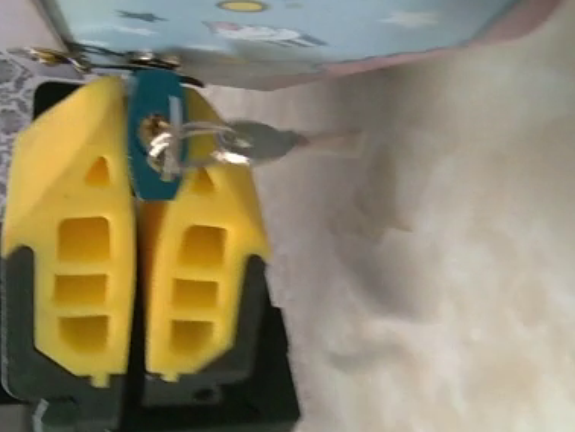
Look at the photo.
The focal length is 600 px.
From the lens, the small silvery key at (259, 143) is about five inches away.
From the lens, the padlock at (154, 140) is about five inches away.
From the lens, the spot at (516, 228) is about five inches away.
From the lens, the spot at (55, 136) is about five inches away.
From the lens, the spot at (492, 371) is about five inches away.
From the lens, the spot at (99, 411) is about six inches away.
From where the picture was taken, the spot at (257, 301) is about six inches away.
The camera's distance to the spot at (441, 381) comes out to seven inches.
